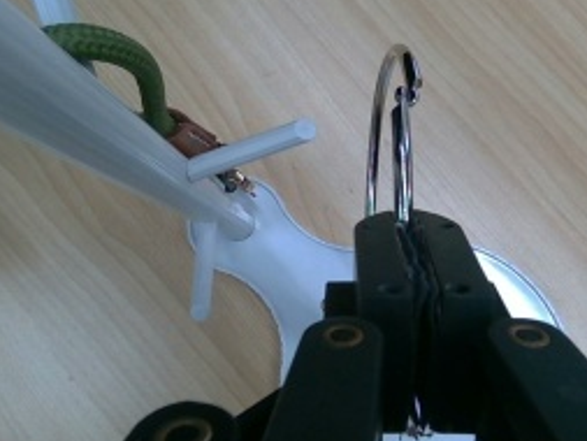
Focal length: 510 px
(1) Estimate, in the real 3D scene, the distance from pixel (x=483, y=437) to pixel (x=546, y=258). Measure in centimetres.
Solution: Around 25.2 cm.
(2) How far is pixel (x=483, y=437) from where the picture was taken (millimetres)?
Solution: Estimated at 74 mm.
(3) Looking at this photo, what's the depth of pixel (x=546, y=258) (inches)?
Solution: That's 11.5 in.
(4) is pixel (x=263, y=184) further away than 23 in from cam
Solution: No.
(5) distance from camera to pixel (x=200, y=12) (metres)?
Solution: It's 0.339 m away.
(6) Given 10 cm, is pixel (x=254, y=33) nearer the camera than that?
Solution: No.
